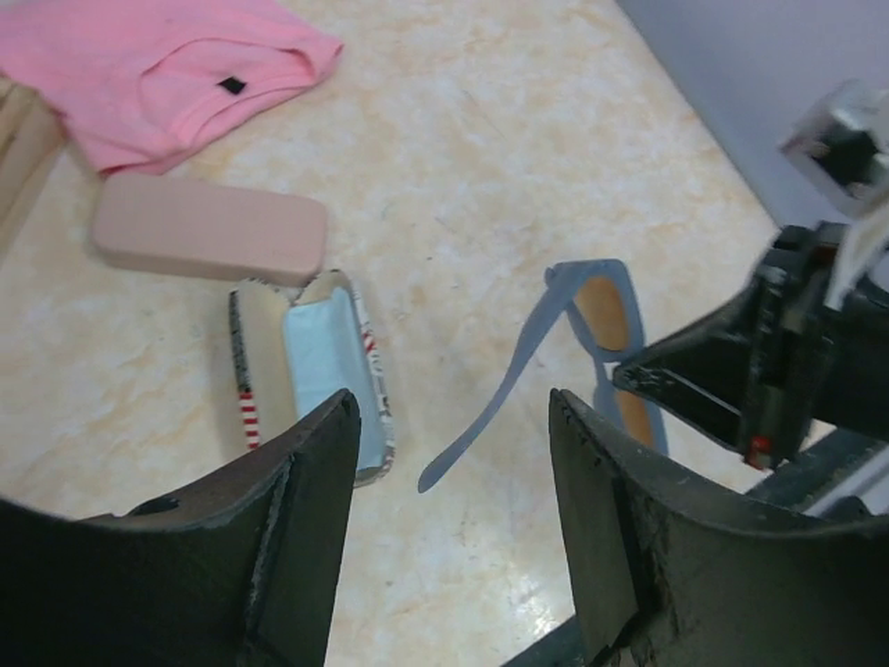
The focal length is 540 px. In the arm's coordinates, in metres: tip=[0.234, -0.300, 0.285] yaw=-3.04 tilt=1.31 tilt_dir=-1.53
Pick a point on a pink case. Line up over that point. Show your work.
Pink case: pixel (159, 223)
Where the gripper would land: (363, 514)
Error right in the picture ≈ -0.168 m
Error up in the picture ≈ 0.193 m
Picture right, in the arm's axes = (cos(yaw), sin(yaw)) = (cos(-3.04), sin(-3.04)) = (-0.995, -0.101)
Picture up, in the arm's axes = (-sin(yaw), cos(yaw)) = (0.101, -0.995)
Move = error right × picture right + error up × picture up = -0.168 × (-0.995, -0.101) + 0.193 × (0.101, -0.995) = (0.187, -0.175) m
Goal = tip + move = (0.234, -0.300) + (0.187, -0.175) = (0.421, -0.475) m
Distance to move = √(0.187² + (-0.175)²) = 0.256 m
Lined up before the move (within 0.02 m)? 0.256 ≥ 0.02, so no
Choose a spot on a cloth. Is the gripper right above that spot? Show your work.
Cloth: pixel (146, 79)
Where the gripper would land: (363, 514)
Error right in the picture ≈ -0.208 m
Error up in the picture ≈ 0.328 m
Picture right, in the arm's axes = (cos(yaw), sin(yaw)) = (cos(-3.04), sin(-3.04)) = (-0.995, -0.101)
Picture up, in the arm's axes = (-sin(yaw), cos(yaw)) = (0.101, -0.995)
Move = error right × picture right + error up × picture up = -0.208 × (-0.995, -0.101) + 0.328 × (0.101, -0.995) = (0.240, -0.305) m
Goal = tip + move = (0.234, -0.300) + (0.240, -0.305) = (0.474, -0.605) m
Distance to move = √(0.240² + (-0.305)²) = 0.388 m
Lined up (within 0.02 m)? 0.388 ≥ 0.02, so no
